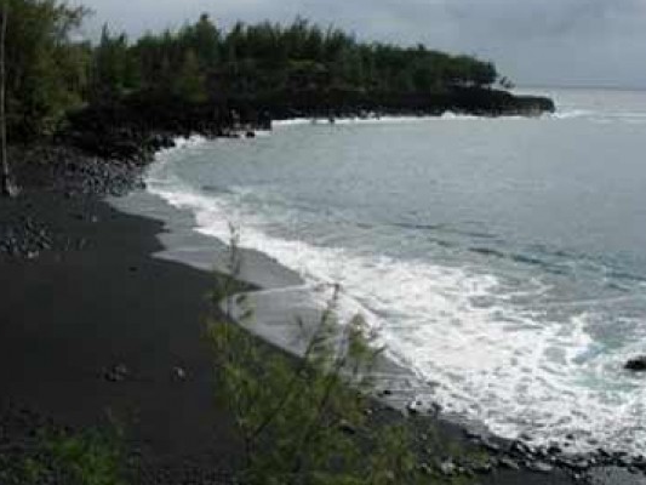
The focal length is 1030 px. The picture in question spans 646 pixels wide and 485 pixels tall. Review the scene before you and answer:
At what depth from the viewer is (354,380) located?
257 inches

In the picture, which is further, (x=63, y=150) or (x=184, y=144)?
(x=184, y=144)

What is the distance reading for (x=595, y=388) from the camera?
18.8 m

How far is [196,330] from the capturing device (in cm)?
2017

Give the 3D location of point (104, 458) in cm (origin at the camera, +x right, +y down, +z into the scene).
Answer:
(-114, 113, 539)

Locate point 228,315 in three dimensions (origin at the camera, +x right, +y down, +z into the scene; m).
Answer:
(-0.60, 0.47, 6.55)

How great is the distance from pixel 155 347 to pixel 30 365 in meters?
2.45

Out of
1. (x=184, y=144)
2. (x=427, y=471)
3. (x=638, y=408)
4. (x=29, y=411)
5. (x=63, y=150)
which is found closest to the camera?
(x=427, y=471)

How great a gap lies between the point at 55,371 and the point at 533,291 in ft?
50.1

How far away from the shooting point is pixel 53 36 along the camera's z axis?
4310 cm

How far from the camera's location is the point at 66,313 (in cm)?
2085

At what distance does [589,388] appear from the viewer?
1875 centimetres

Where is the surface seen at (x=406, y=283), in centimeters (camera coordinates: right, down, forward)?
(230, 112, 2838)

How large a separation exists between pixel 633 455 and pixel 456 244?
22423 millimetres

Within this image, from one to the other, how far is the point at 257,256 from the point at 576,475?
17.7 metres

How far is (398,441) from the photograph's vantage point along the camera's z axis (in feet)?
18.8

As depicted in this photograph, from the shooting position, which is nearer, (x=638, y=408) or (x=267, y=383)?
(x=267, y=383)

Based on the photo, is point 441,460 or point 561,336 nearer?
point 441,460

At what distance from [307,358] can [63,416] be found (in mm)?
9678

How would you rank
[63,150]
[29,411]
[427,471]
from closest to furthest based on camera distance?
[427,471]
[29,411]
[63,150]

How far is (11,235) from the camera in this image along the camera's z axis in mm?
28713

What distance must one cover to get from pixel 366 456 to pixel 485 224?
124 ft

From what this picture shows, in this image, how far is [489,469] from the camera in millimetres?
13947
